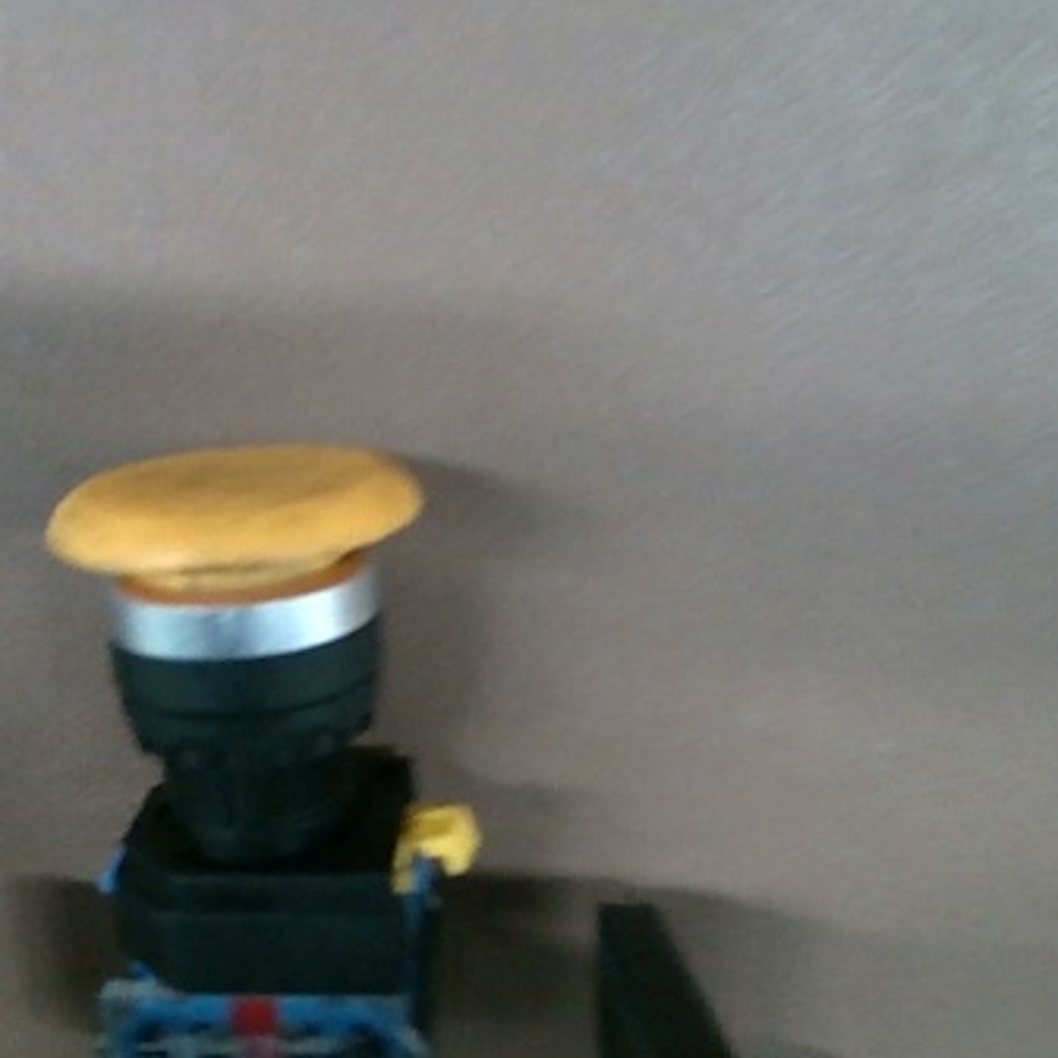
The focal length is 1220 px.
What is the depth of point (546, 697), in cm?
14.8
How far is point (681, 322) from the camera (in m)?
0.139
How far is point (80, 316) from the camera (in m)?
0.147
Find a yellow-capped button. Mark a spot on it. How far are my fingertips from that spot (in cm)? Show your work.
Where the fingertips would meet: at (273, 940), depth ≈ 16.4 cm
Yellow-capped button: at (244, 521), depth ≈ 12.2 cm
Ahead = object depth − fingertip depth = 12.2 − 16.4 = -4.2 cm
Right of the fingertips ≈ 0.0 cm
Down from the fingertips ≈ -5.7 cm
Distance = √(ahead² + right² + down²) = √((-4.2)² + 0.0² + (-5.7)²) = 7.1 cm
